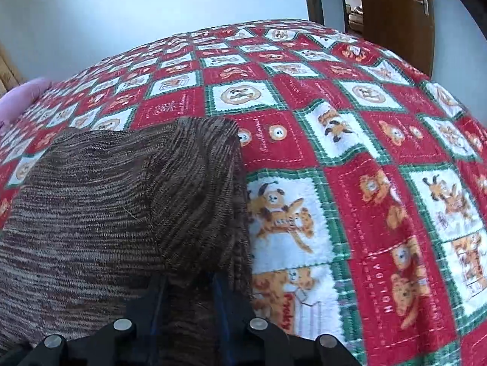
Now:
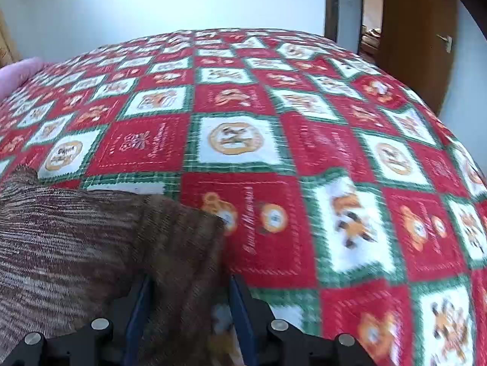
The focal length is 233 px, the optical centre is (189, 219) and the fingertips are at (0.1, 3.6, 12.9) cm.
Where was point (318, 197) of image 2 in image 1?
[308, 119]
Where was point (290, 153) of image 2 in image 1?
[282, 98]
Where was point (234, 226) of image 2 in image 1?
[250, 140]
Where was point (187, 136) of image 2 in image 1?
[204, 98]
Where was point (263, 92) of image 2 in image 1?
[257, 66]
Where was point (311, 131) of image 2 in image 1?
[297, 82]
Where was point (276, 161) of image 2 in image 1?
[273, 103]
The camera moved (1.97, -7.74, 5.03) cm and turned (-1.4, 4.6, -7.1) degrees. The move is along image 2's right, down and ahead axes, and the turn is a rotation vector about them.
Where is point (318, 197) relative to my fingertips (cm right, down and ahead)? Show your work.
Same point in image 1: (308, 119)
Lens distortion: too large to triangulate
Depth ≈ 16.0 cm
Right of the camera ≈ 10.0 cm
Down from the camera ≈ -1.7 cm
From the fingertips = (right, down, depth) − fingertips = (10.0, -1.7, 16.0) − (0.1, 3.6, 12.9) = (9.9, -5.3, 3.1) cm
Between the fingers? no
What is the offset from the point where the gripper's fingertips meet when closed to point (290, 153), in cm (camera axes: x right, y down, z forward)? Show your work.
Same point in image 1: (282, 98)
Lens distortion: too large to triangulate
Depth ≈ 19.0 cm
Right of the camera ≈ 9.1 cm
Down from the camera ≈ -6.0 cm
From the fingertips = (right, down, depth) − fingertips = (9.1, -6.0, 19.0) − (0.1, 3.6, 12.9) = (9.0, -9.6, 6.1) cm
Between the fingers? no
